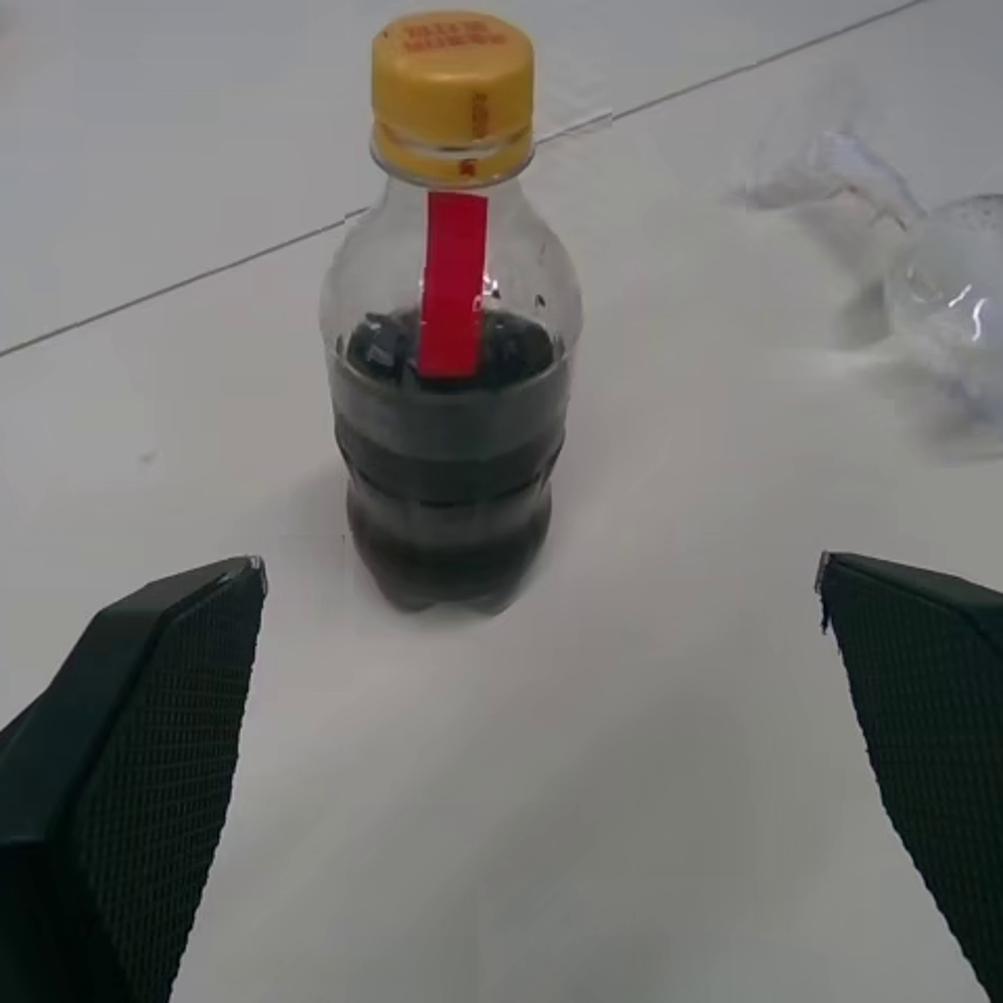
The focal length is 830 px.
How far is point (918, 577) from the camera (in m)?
0.088
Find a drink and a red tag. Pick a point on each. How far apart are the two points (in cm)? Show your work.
Drink: at (444, 458), depth ≈ 18.9 cm
Red tag: at (452, 278), depth ≈ 15.6 cm
Difference across the image ≈ 3.2 cm
Depth difference = 18.9 - 15.6 = 3.3 cm
Distance = √(difference across the image² + depth difference²) = √(3.2² + 3.3²) = 4.6 cm
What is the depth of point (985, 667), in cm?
7.2
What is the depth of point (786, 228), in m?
0.374
